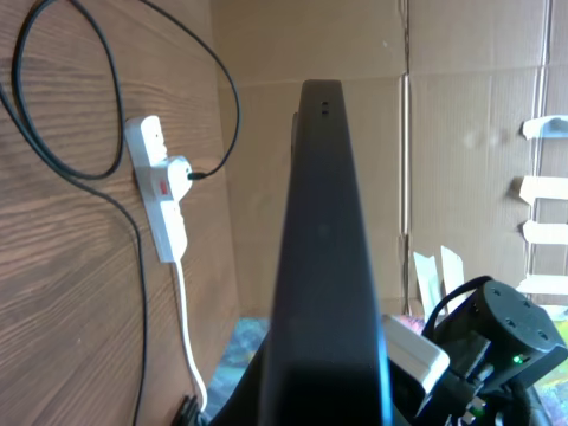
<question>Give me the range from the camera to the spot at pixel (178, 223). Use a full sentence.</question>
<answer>From the lens, the spot at pixel (178, 223) is about 56.7 centimetres away.</answer>
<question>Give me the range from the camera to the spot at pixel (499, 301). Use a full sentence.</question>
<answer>From the lens, the spot at pixel (499, 301) is about 26.1 centimetres away.</answer>
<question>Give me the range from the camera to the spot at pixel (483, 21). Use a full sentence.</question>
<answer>From the lens, the spot at pixel (483, 21) is about 83.7 centimetres away.</answer>
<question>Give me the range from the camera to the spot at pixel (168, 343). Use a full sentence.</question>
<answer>From the lens, the spot at pixel (168, 343) is about 56.7 centimetres away.</answer>
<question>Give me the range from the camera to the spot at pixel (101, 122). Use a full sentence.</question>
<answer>From the lens, the spot at pixel (101, 122) is about 43.1 centimetres away.</answer>
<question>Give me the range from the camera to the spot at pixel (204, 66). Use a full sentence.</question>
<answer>From the lens, the spot at pixel (204, 66) is about 81.3 centimetres away.</answer>
